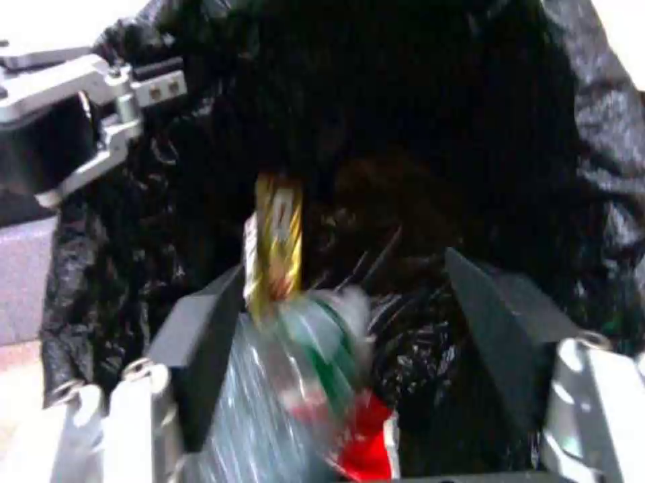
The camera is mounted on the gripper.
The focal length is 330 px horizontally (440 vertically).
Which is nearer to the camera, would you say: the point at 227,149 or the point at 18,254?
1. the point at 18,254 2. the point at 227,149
2. the point at 227,149
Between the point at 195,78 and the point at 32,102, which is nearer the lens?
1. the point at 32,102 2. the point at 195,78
1. the point at 32,102
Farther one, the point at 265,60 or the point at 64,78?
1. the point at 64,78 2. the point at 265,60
2. the point at 265,60
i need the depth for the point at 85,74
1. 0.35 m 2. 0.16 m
2. 0.16 m
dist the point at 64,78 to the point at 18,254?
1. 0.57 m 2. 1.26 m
1. 0.57 m
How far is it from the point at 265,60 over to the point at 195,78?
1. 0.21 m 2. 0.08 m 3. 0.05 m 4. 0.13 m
3. 0.05 m
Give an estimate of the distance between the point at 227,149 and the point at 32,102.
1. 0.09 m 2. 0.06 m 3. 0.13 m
3. 0.13 m
